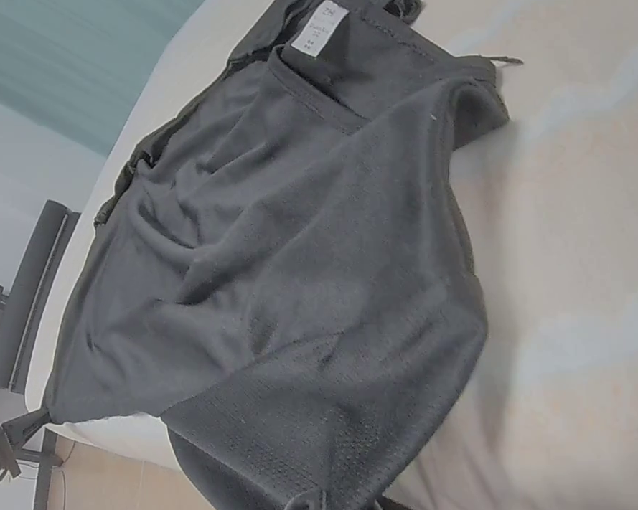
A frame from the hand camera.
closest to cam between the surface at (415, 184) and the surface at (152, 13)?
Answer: surface at (415, 184)
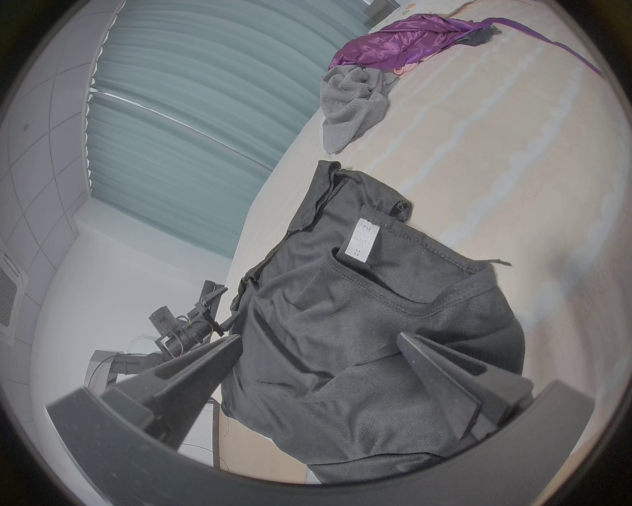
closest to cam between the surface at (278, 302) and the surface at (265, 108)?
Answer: surface at (278, 302)
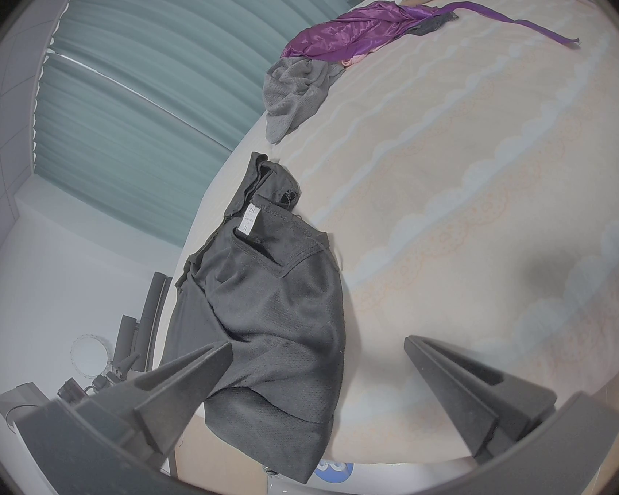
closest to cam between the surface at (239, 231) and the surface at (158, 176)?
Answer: surface at (239, 231)
